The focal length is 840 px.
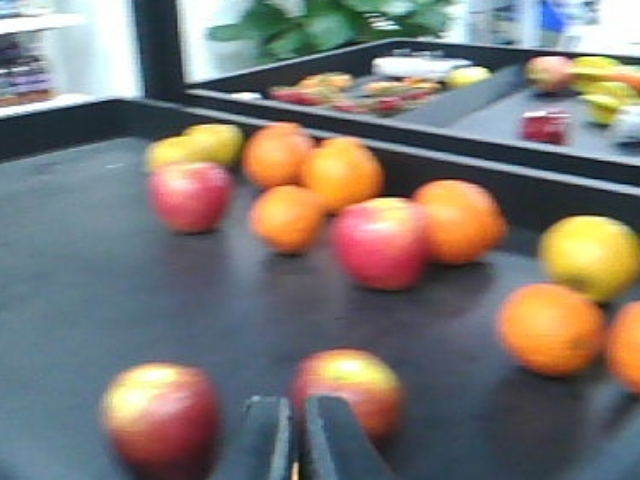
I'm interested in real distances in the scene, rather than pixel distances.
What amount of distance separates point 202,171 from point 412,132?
0.35 metres

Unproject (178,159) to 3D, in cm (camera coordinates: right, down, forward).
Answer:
(-19.8, -11.1, 116.9)

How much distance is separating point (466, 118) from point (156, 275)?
0.83m

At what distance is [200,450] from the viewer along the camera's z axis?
1.736 ft

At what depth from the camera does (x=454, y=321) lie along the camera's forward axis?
780 mm

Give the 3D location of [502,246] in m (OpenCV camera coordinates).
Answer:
(0.205, 0.008, 0.958)

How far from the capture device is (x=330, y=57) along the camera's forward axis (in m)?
1.90

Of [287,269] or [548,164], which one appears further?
[548,164]

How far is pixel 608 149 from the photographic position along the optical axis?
1.32m

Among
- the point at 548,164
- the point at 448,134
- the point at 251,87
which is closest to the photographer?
the point at 548,164

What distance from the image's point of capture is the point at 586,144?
4.443 feet

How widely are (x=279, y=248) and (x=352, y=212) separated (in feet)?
0.42

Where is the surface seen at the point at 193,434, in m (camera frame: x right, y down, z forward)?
(-0.079, 0.122, 0.522)

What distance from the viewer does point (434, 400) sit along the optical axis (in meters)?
0.65

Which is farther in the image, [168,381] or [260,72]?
[260,72]

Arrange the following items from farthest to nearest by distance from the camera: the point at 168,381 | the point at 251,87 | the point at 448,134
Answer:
the point at 251,87, the point at 448,134, the point at 168,381

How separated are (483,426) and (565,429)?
0.189 ft

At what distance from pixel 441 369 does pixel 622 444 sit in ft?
0.74

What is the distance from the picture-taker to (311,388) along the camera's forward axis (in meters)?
0.53

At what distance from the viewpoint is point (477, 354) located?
72.0 centimetres

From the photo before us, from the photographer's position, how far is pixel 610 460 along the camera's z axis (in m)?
0.47

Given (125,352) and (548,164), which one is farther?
(548,164)

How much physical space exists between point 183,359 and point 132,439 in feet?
0.71
